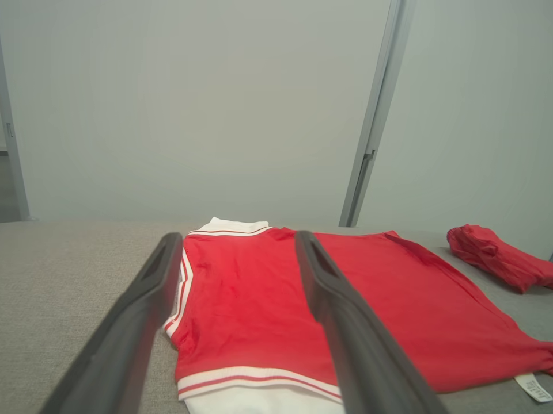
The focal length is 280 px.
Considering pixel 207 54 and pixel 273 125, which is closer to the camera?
pixel 207 54

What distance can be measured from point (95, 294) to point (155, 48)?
2.024ft

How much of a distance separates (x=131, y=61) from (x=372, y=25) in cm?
62.7

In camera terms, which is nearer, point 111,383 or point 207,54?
point 111,383

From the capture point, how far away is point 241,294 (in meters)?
0.33

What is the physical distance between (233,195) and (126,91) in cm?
39.3

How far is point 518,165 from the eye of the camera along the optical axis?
3.469 ft

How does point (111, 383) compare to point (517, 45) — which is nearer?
point (111, 383)

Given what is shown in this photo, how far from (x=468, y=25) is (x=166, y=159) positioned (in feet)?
3.03

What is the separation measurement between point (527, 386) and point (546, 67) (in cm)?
107.0

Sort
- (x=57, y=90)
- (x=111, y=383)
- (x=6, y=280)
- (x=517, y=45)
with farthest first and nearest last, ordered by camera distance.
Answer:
(x=517, y=45)
(x=57, y=90)
(x=6, y=280)
(x=111, y=383)

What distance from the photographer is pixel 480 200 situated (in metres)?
1.08

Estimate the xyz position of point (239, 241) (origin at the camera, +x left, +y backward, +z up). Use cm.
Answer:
(6.1, -46.4, -5.8)

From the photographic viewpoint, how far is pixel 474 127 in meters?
0.97

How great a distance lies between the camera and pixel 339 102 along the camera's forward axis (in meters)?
0.83

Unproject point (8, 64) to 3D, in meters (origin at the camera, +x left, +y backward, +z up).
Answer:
(0.636, -0.596, 0.344)

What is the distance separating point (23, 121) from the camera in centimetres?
64.4

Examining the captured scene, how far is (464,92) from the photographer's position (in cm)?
91.4

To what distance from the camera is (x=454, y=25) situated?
0.83 metres

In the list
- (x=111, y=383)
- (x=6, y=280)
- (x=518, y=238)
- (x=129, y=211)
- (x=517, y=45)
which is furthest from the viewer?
(x=518, y=238)

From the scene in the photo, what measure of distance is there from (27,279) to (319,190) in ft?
2.50

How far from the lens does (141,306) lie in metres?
0.07

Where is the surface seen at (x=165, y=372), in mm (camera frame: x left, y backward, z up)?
(98, -233, -146)
